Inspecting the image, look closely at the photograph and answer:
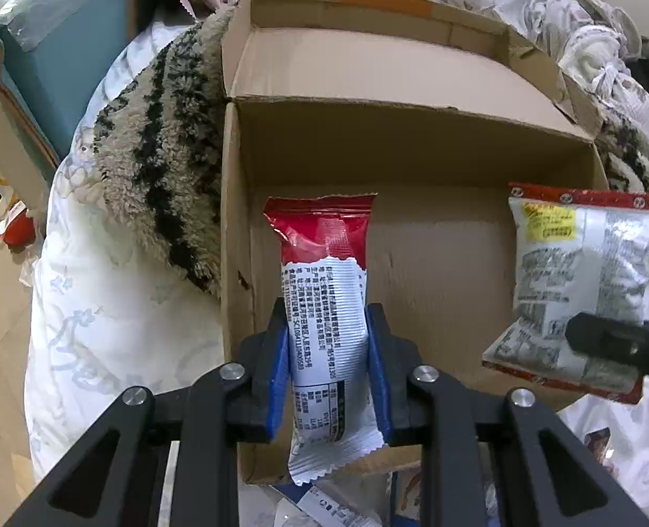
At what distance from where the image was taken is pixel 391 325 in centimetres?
23.4

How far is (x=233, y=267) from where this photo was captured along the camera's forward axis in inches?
5.71

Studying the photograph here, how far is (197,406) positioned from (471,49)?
1.271 ft

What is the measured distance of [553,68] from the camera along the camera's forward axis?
0.700 ft

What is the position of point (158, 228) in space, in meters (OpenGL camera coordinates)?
(-0.115, 0.022, -0.204)

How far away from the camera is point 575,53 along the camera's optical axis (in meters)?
0.348

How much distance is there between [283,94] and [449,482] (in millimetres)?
166

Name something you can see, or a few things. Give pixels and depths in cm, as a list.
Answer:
- bed [114,313]: 22.6 cm
- striped fleece blanket [156,165]: 20.0 cm
- red-and-white snack bar [325,292]: 10.4 cm

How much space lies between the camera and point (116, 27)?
1.302ft

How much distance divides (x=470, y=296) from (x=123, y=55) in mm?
692

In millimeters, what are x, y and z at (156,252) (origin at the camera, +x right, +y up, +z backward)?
(-121, 6, -213)

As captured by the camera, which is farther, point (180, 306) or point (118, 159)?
point (180, 306)

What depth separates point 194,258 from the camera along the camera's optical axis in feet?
0.690

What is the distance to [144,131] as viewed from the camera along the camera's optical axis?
0.208 m

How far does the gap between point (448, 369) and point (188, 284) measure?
21.4 cm

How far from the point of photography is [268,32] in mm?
225

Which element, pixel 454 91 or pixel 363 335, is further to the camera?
pixel 454 91

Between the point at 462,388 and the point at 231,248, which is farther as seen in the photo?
the point at 231,248
